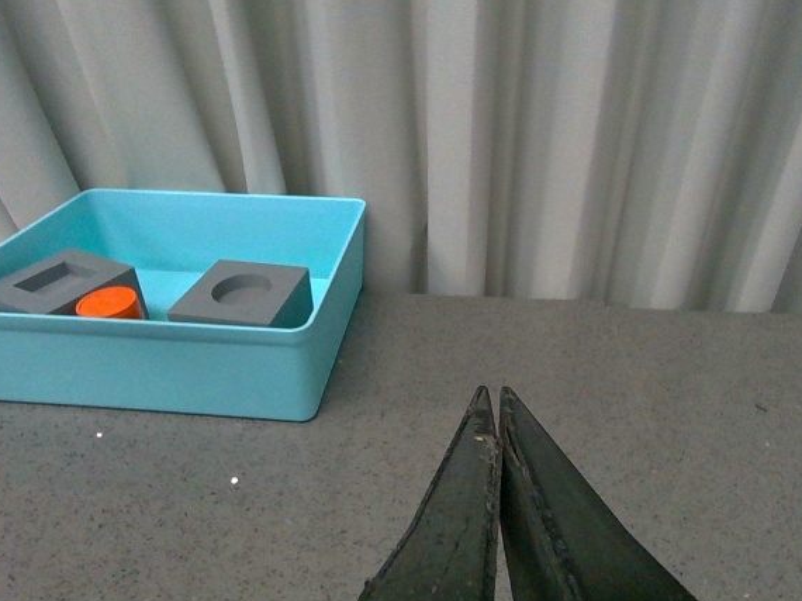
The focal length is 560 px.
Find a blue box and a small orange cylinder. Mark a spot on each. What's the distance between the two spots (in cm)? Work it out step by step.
Blue box: pixel (227, 370), depth ≈ 42.9 cm
Small orange cylinder: pixel (109, 303), depth ≈ 45.9 cm
Offset across the image ≈ 12.1 cm
Depth offset = 45.9 - 42.9 = 3.0 cm
Straight-line distance = √(offset across the image² + depth offset²) = √(12.1² + 3.0²) = 12.5 cm
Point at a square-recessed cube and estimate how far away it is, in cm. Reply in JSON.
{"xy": [48, 286], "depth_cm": 50.9}
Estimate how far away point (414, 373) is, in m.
0.519
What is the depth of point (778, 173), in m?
0.553
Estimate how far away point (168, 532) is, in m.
0.374
